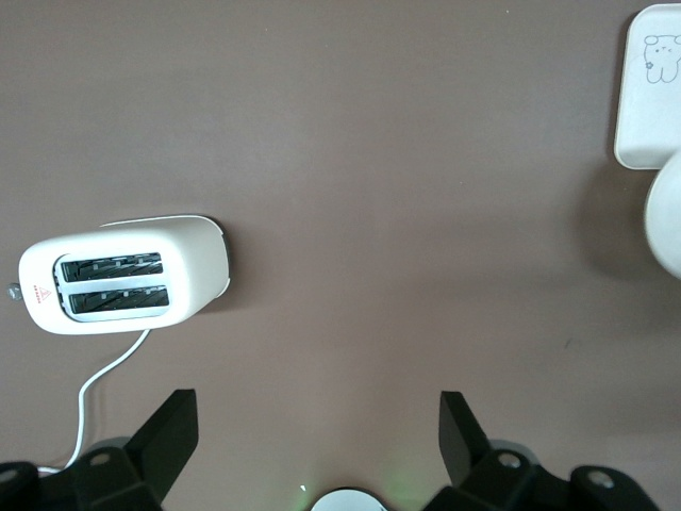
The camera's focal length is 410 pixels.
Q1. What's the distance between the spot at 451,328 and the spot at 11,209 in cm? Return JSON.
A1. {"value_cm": 73.1}

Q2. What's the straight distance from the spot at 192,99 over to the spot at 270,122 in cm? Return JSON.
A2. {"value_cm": 12.2}

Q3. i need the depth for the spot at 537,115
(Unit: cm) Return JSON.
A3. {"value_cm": 60.0}

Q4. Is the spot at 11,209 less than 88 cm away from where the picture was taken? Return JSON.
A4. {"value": true}

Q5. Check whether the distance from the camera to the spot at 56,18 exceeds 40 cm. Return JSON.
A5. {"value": true}

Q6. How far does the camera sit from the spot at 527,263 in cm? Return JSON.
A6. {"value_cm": 64.1}

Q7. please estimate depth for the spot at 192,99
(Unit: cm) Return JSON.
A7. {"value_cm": 61.1}

